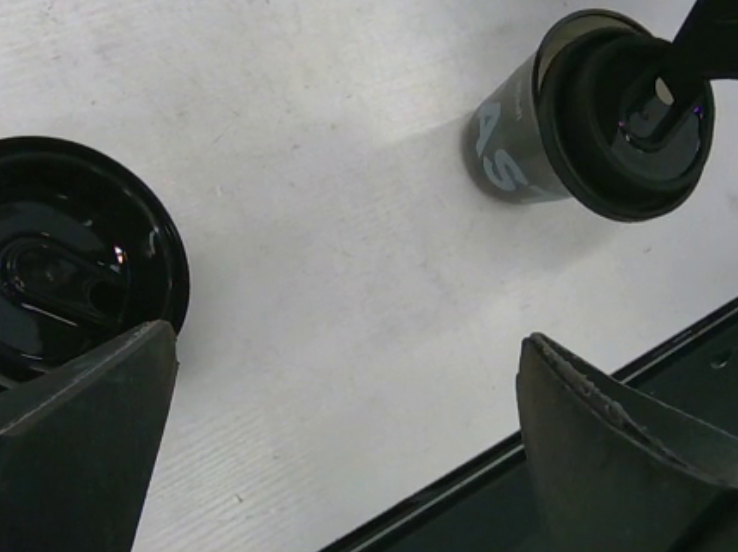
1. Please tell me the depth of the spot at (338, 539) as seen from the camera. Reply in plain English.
The spot at (338, 539) lies at roughly 33.9 cm from the camera.
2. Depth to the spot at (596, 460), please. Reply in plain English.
Seen from the camera, the spot at (596, 460) lies at a depth of 9.7 cm.
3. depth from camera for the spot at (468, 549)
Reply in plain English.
Looking through the camera, the spot at (468, 549) is about 36.2 cm away.
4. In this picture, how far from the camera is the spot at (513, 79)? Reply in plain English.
The spot at (513, 79) is at a depth of 32.3 cm.
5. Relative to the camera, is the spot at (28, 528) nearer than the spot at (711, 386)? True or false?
True.
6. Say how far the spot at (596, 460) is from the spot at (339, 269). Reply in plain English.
The Euclidean distance from the spot at (596, 460) to the spot at (339, 269) measures 26.1 cm.
